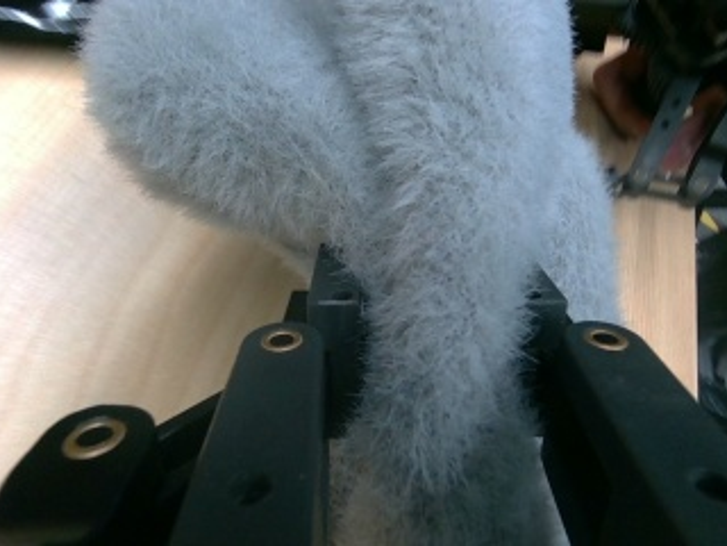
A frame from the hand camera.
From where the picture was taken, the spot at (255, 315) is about 16.9 cm away.
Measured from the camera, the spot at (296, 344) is 7.7 cm away.
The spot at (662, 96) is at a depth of 20.6 cm.
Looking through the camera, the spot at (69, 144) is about 17.0 cm away.
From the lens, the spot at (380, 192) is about 8.8 cm away.
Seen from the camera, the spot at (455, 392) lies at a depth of 7.9 cm.
